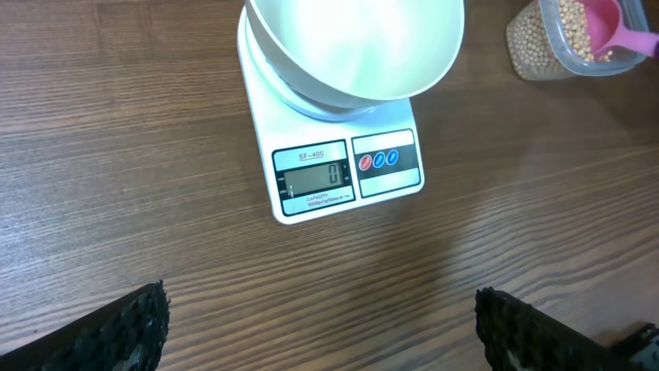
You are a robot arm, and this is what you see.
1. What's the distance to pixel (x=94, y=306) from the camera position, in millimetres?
About 234 mm
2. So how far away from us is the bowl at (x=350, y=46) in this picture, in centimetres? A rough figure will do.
About 29 cm
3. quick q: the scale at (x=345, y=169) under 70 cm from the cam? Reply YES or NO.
YES
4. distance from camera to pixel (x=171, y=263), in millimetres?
About 254 mm
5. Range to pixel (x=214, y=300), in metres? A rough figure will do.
About 0.26 m
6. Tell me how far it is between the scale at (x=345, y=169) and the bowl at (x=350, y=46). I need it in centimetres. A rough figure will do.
About 11 cm
